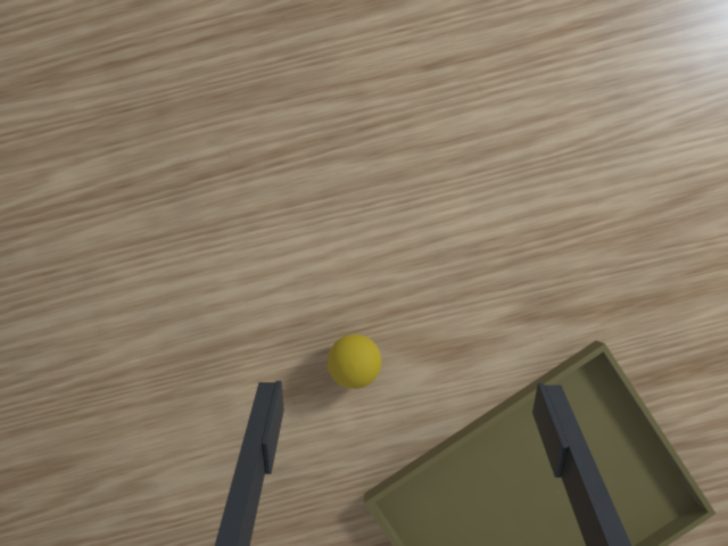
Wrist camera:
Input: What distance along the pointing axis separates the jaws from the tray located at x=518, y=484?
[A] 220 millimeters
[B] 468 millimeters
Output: A
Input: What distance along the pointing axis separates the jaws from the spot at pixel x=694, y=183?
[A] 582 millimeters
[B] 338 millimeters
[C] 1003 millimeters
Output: B
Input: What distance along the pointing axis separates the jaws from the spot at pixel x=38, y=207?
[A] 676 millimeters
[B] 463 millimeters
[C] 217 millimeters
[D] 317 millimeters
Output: D
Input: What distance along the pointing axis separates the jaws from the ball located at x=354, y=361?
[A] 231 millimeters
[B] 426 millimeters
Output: A
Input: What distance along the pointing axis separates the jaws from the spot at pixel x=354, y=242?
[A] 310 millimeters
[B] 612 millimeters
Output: A
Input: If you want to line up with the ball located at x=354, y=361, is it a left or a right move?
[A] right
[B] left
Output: B
